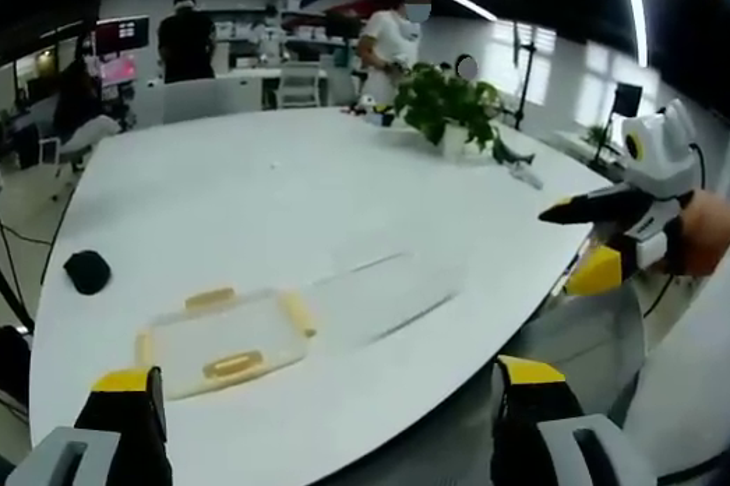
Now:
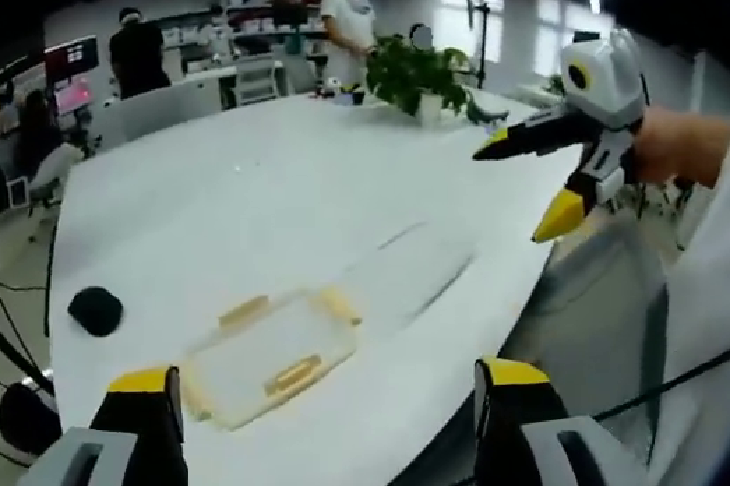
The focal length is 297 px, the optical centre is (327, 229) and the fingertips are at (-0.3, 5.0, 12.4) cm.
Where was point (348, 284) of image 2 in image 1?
[313, 296]
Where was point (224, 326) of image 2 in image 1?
[189, 308]
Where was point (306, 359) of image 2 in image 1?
[247, 353]
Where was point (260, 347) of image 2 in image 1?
[216, 334]
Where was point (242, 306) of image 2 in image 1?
[207, 293]
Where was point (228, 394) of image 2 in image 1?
[174, 368]
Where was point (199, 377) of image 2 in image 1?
[153, 348]
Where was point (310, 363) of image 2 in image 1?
[250, 358]
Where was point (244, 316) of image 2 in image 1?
[209, 303]
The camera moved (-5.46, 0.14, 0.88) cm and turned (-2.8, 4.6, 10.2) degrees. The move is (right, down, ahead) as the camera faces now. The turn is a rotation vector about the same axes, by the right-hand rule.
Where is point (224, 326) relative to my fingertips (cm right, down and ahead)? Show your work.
Match in image 1: (189, 308)
Lens distortion: too large to triangulate
Depth ≈ 30.2 cm
Right of the camera ≈ -11.4 cm
Down from the camera ≈ 10.6 cm
Offset = (right, down, depth) − fingertips = (-11.4, 10.6, 30.2) − (-0.3, 5.0, 12.4) = (-11.1, 5.6, 17.8) cm
Would the fingertips close on that exact spot? no
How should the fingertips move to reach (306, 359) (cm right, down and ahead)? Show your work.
Match in image 1: (247, 353)
Lens distortion: small
Corrected for the turn = (247, 353) rotated by (2.8, -4.6, -10.2) degrees = (245, 353)
Parallax in x = 245 − 306 = -61 px
Pixels from centre = 245 − 327 = -82 px
Depth = (focal length × move right − pixels from centre × move ahead) ÷ parallax = (297 × (-5.46) − (-82) × 0.88) ÷ (-61) = (-1621.62 − (-72.16)) ÷ (-61) = -1549.46 ÷ (-61) = 25.4 cm
Right of the camera ≈ -1.9 cm
Down from the camera ≈ 11.9 cm
Offset = (right, down, depth) − fingertips = (-1.9, 11.9, 25.4) − (-0.3, 5.0, 12.4) = (-1.6, 6.9, 13.0) cm
Would the fingertips close on that exact spot? no
